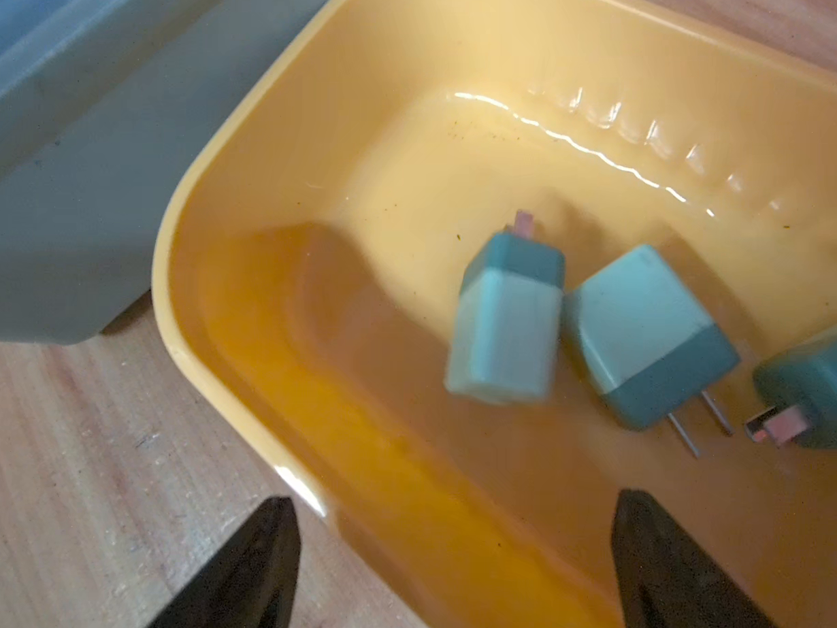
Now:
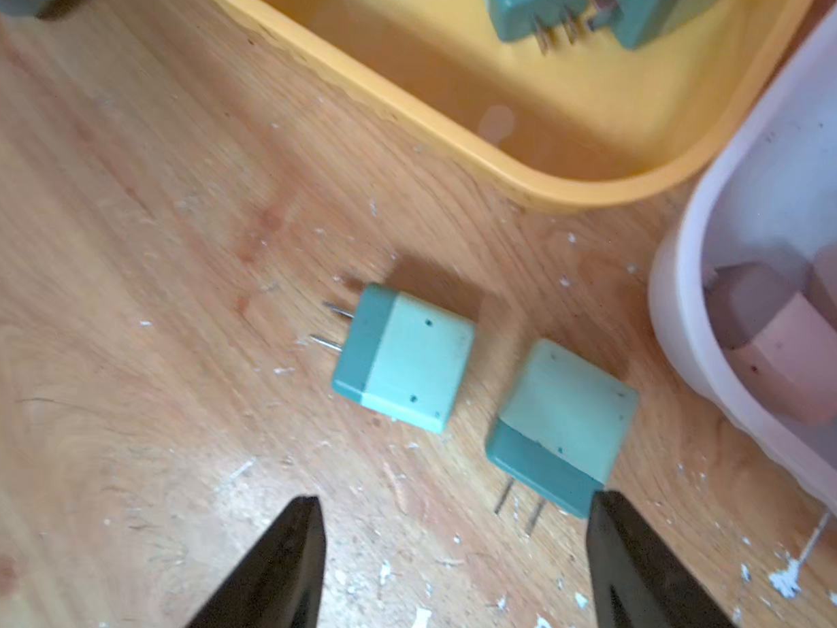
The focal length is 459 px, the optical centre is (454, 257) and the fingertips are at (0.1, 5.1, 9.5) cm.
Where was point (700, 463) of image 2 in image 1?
out of view
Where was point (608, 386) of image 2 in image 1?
out of view
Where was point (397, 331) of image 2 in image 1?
out of view
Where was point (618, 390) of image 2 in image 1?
out of view
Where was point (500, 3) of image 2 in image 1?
[625, 411]
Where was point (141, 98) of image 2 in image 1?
[187, 440]
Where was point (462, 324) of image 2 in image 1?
out of view
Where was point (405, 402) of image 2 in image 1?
out of view
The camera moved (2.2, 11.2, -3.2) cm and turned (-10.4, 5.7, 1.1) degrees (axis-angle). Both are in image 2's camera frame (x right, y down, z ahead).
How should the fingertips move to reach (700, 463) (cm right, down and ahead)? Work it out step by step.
Same point in image 1: out of view, so can't triangulate
Depth ≈ 17.8 cm
Right of the camera ≈ 9.6 cm
Down from the camera ≈ 7.5 cm
Offset = (right, down, depth) − fingertips = (9.6, 7.5, 17.8) − (0.1, 5.1, 9.5) = (9.5, 2.4, 8.3) cm
Would the fingertips close on that exact spot? no
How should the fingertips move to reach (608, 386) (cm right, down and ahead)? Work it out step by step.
Same point in image 1: out of view, so can't triangulate
Depth ≈ 16.1 cm
Right of the camera ≈ 5.4 cm
Down from the camera ≈ 4.2 cm
Offset = (right, down, depth) − fingertips = (5.4, 4.2, 16.1) − (0.1, 5.1, 9.5) = (5.3, -0.9, 6.6) cm
Would the fingertips close on that exact spot? no
